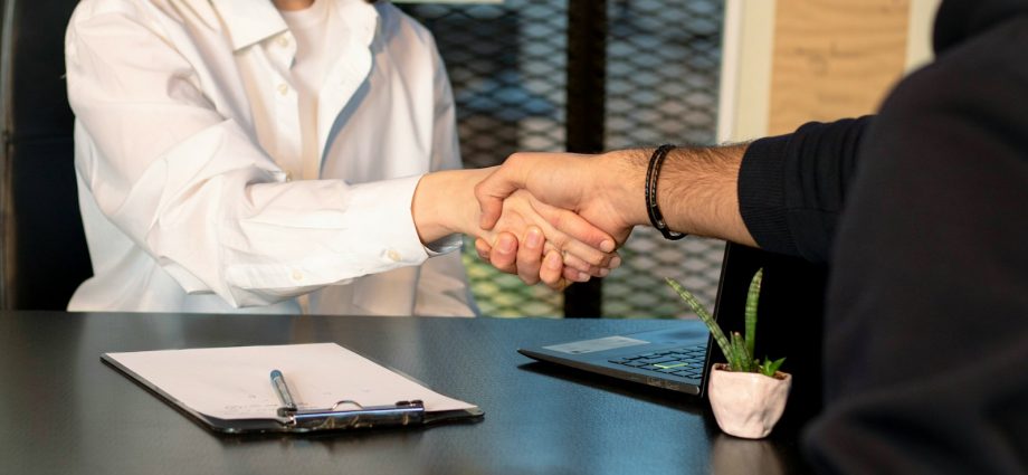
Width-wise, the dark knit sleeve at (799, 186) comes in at 0.11 m.
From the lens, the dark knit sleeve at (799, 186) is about 1.24 m away.
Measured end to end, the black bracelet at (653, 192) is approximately 0.08 m.
